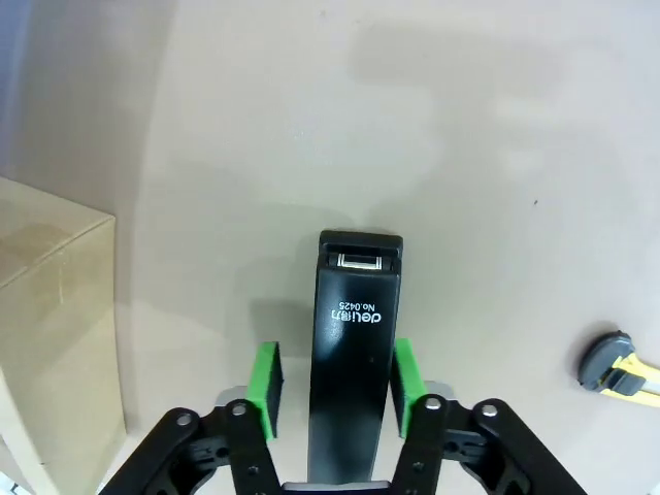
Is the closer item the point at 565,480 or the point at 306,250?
the point at 565,480

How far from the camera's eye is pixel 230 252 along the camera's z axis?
0.154 m

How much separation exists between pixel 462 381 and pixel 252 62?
170 millimetres

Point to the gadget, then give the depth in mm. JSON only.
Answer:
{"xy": [357, 351], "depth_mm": 120}

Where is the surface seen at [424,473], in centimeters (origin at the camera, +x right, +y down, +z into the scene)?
(2.2, 5.2, 7.6)

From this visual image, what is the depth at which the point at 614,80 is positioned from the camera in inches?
4.16

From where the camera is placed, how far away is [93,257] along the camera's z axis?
14.5 centimetres

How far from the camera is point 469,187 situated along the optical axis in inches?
5.21

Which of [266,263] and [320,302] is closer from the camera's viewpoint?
[320,302]

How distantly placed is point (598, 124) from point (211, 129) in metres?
0.153

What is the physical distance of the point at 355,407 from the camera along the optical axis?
0.124 metres

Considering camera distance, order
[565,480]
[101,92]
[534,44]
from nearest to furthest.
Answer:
[565,480] → [534,44] → [101,92]

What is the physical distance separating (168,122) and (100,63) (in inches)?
1.81

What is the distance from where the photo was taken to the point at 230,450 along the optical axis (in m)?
0.085

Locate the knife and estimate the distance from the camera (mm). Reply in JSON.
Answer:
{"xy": [617, 369], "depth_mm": 149}

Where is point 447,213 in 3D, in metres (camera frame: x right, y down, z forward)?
(0.044, -0.016, 0.138)

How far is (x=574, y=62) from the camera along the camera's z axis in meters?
0.106

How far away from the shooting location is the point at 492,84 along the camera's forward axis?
116mm

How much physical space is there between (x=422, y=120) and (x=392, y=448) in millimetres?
177
